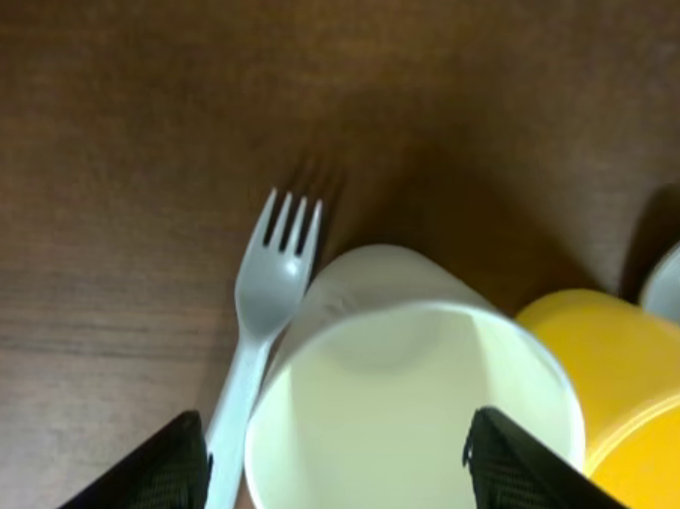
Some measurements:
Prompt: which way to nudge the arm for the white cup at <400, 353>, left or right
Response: Right

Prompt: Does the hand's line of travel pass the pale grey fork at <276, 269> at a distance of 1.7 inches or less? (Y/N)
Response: Y

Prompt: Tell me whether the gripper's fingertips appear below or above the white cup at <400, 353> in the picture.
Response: Below

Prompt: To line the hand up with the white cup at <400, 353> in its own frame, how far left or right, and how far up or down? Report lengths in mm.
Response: Right by 22 millimetres, then down by 42 millimetres

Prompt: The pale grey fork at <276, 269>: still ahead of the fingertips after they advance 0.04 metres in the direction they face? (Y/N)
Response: Y

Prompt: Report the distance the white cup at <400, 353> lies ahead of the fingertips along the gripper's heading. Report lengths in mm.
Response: About 83 millimetres

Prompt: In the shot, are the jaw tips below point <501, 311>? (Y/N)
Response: Y

